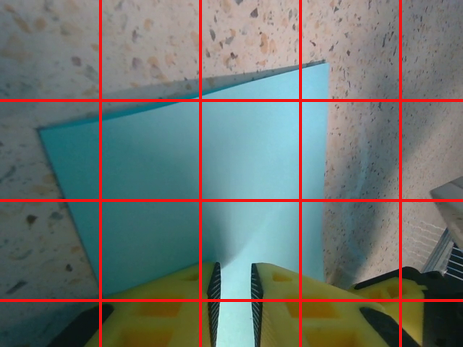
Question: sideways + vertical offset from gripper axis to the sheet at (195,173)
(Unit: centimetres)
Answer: 1.1cm left, 3.7cm up

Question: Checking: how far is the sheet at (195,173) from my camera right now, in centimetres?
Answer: roughly 7.8cm

